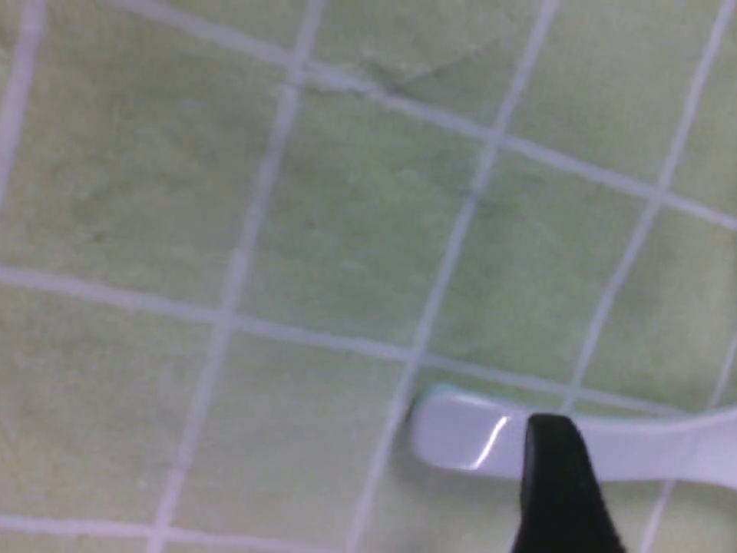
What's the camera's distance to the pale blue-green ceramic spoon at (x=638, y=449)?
6.3 inches.
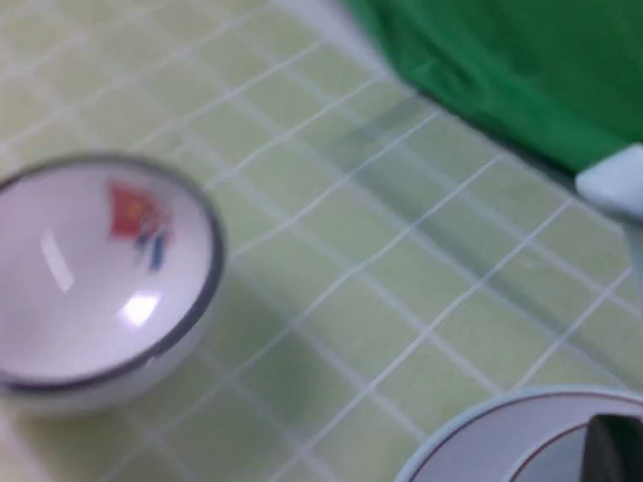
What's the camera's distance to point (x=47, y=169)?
13.6 inches.
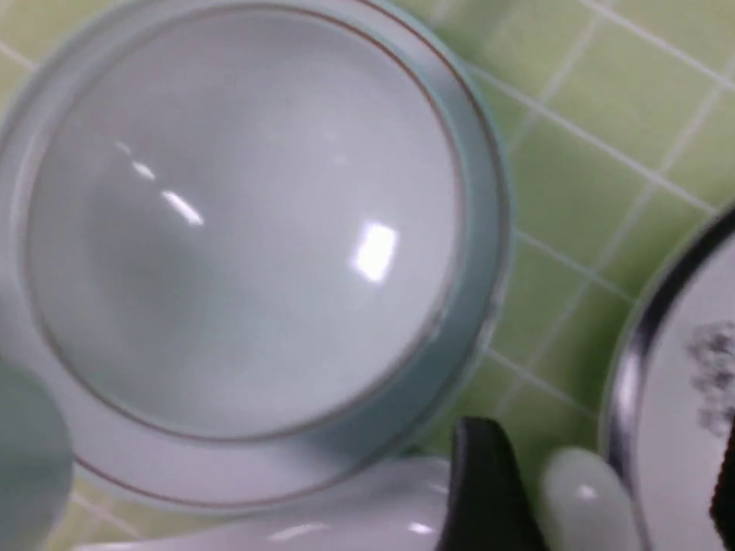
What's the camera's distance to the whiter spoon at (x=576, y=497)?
8.1 inches.
